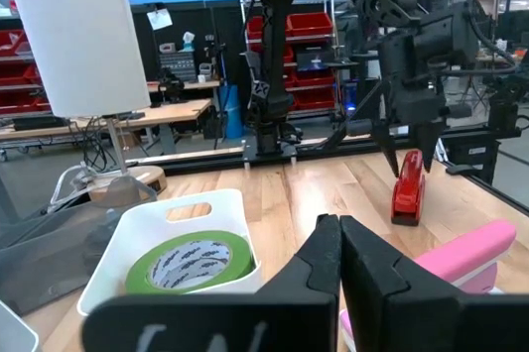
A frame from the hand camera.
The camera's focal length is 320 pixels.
So how far away from us is the stapler located at (411, 181) in this picture in centimeters?
Answer: ~47.8 centimeters
Looking at the stapler located at (411, 181), how wide is it in centimeters?
Answer: ~4.3 centimeters
How far apart, point to point, are the stapler located at (411, 181) and the white bin located at (144, 229) in centimeters?
Answer: ~36.7 centimeters
